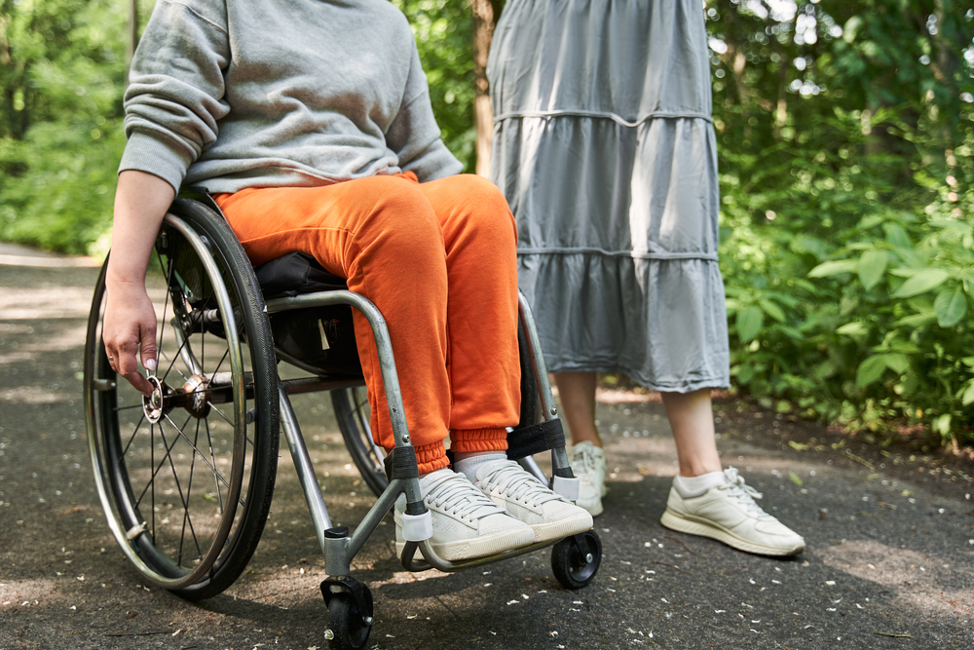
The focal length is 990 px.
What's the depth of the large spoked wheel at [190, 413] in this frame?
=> About 155.6 centimeters.
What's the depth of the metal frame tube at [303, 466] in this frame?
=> About 144.2 centimeters.
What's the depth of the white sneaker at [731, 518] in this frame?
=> About 180.2 centimeters.
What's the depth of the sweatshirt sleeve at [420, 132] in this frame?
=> About 179.0 centimeters.
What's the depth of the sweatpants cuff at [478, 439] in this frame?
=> About 143.5 centimeters.
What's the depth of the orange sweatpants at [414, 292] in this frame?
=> About 134.0 centimeters.
